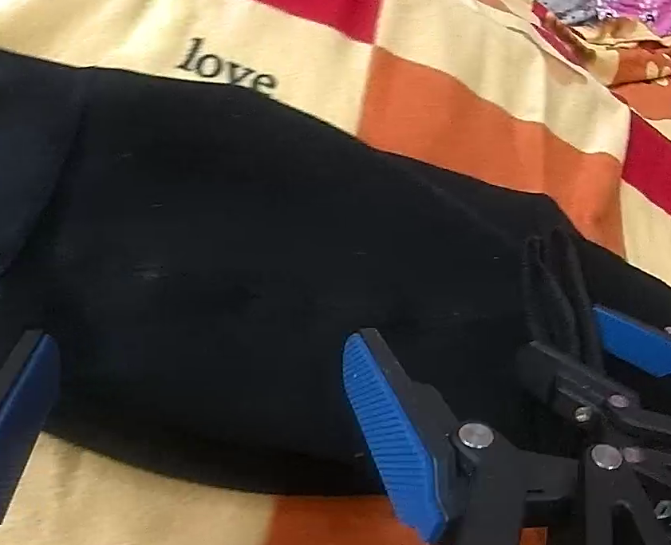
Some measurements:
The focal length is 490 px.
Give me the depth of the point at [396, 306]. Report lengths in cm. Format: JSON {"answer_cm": 19}
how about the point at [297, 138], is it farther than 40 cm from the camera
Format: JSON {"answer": false}
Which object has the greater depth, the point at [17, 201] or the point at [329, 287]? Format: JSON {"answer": "point at [329, 287]"}
